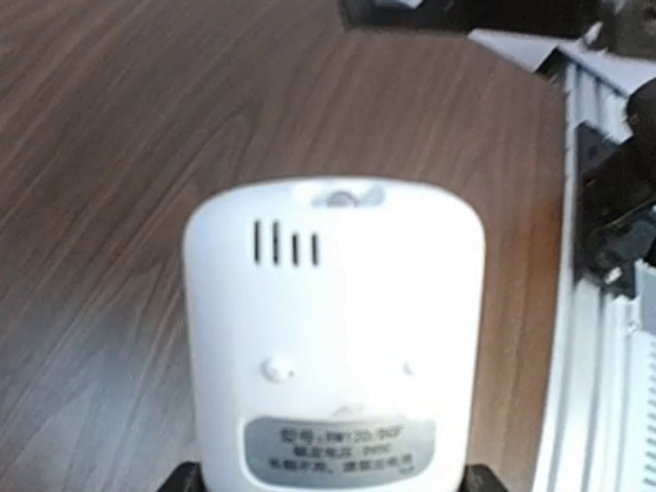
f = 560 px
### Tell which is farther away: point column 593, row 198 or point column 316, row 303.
point column 593, row 198

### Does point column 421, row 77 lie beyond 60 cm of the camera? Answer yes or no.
No

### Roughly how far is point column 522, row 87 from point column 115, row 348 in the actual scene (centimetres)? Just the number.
46

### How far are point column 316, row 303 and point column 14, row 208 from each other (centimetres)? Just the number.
30

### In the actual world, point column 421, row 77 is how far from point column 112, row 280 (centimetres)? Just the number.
33

